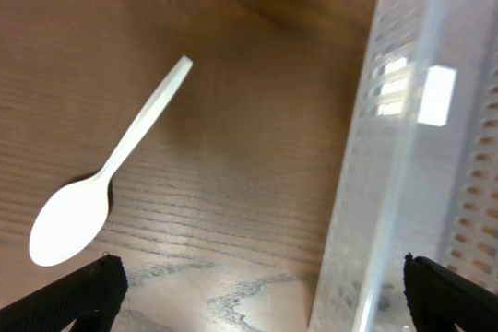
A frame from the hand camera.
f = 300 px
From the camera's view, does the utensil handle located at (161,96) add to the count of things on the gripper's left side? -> Yes.
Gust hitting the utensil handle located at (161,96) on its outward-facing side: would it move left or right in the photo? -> Right.
